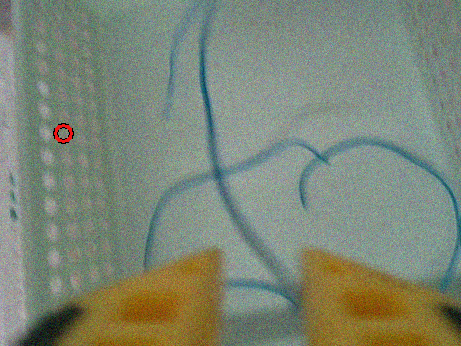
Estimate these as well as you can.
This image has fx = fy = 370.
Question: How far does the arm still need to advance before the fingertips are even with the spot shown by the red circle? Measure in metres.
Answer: 0.143

